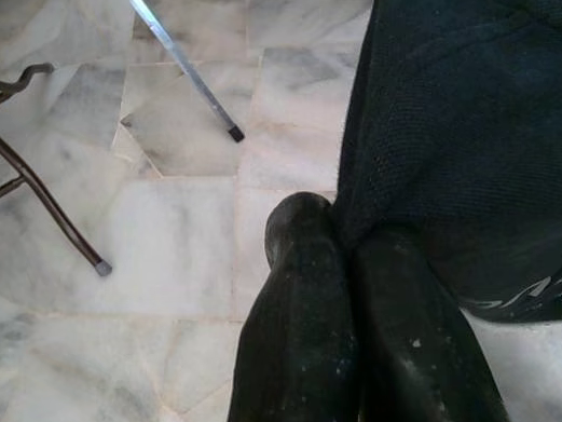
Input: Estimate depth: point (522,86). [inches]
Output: 3.7 inches
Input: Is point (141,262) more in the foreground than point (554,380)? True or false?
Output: false
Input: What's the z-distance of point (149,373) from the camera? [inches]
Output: 31.3 inches
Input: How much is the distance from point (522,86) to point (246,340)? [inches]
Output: 3.1 inches
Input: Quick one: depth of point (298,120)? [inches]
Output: 36.2 inches
